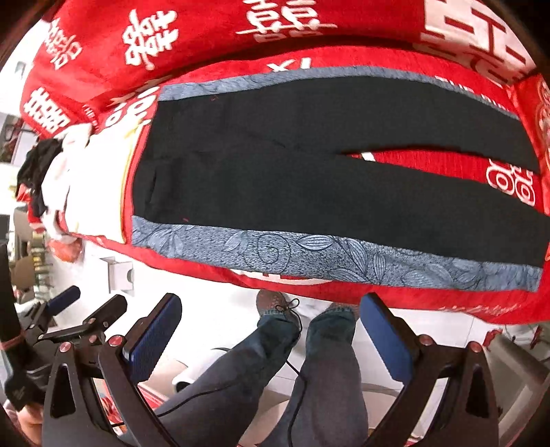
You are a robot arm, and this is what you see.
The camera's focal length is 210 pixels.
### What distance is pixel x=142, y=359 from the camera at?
About 0.068 m from the camera.

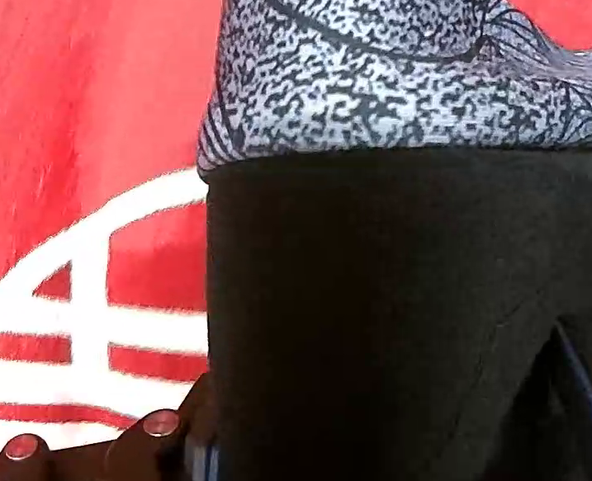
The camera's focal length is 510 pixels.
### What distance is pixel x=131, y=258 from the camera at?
About 0.212 m from the camera.

